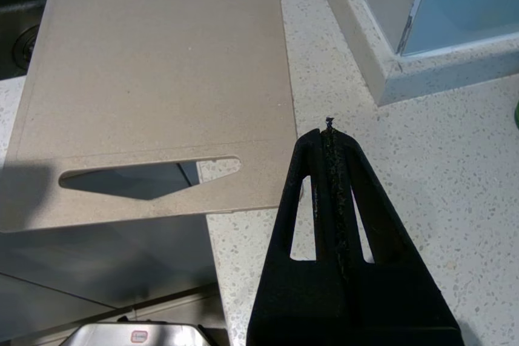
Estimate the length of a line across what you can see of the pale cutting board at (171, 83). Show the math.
Real size ~ 24.7 cm
Edge pixels: (25, 83), (289, 83)
Size in the image = 289 - 25 = 264 px
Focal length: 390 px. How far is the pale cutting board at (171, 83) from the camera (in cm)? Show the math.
Distance = focal length * real size / size in the image = 390 * 24.7 / 264 = 36.5 cm
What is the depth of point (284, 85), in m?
0.360
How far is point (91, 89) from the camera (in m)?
0.360
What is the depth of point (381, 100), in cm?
34.2
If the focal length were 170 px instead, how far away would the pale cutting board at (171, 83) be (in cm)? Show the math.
Distance = focal length * real size / size in the image = 170 * 24.7 / 264 = 15.9 cm
